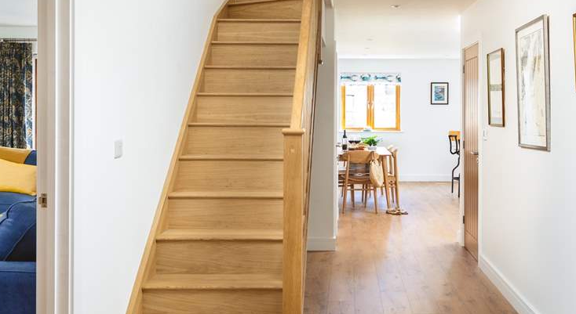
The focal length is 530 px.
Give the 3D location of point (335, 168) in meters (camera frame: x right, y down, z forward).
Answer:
(0.48, 0.12, 5.30)

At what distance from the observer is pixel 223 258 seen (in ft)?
9.79

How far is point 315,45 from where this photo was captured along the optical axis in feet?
12.0

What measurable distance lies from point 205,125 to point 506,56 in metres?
2.20

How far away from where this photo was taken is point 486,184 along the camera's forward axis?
4.29 m

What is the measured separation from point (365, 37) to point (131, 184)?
5.28 meters

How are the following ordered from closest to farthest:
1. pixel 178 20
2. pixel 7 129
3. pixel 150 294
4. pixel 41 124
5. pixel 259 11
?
pixel 41 124 < pixel 150 294 < pixel 178 20 < pixel 259 11 < pixel 7 129

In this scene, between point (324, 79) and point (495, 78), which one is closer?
point (495, 78)

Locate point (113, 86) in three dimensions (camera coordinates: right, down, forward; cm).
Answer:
(-75, -31, 242)

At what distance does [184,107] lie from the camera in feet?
11.8

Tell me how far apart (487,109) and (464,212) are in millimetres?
1394

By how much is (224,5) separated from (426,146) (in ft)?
22.5

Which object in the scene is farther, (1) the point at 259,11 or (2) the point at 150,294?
(1) the point at 259,11

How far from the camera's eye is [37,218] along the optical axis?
2.15m

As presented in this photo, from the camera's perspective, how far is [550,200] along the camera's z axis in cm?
292

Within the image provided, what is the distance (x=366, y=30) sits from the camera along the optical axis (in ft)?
21.9

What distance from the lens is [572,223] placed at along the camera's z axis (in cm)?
263

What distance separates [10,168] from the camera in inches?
218

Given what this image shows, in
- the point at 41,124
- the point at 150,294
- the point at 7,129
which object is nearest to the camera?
the point at 41,124

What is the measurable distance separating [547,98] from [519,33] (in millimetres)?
657

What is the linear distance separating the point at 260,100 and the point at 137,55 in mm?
1157

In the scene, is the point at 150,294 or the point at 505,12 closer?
the point at 150,294

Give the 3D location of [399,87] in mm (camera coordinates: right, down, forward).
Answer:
(2225, -1397, 10439)
